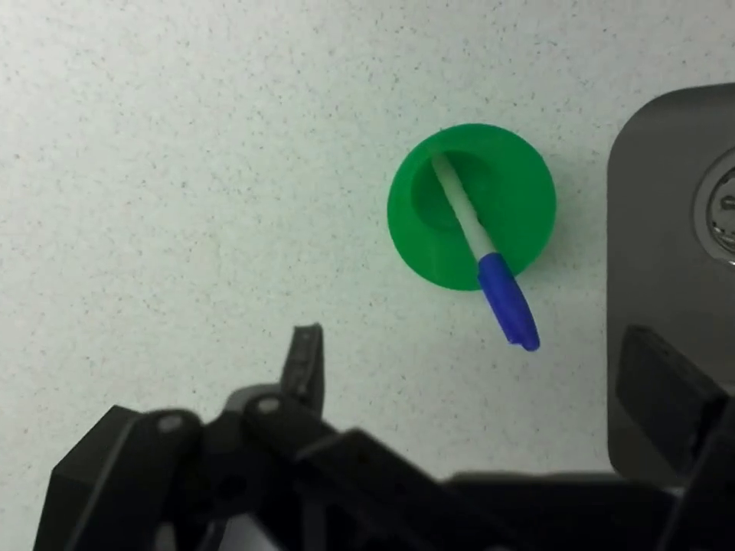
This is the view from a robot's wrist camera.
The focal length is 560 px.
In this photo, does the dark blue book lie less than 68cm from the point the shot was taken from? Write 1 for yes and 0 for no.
No dark blue book visible.

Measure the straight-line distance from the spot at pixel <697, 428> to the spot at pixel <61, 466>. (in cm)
31.8cm.

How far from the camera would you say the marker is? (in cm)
27.7cm.

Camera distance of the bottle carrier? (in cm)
Bottle carrier not found.

